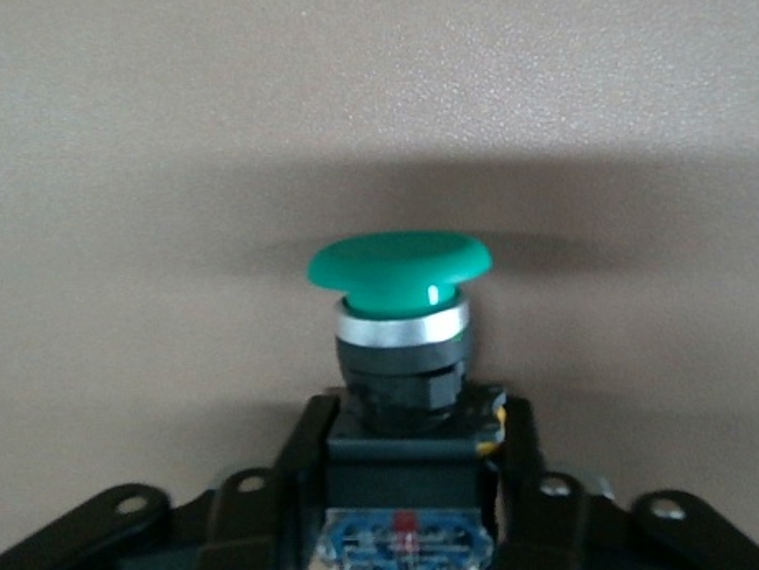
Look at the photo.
Could you tell me how long the small green-capped push button at pixel (397, 275) is in the real world? I need it in metres. Leave out the unit.
0.035
Depth estimate for the small green-capped push button at pixel (397, 275), please. I need it in metres. Leave out the unit.
0.127
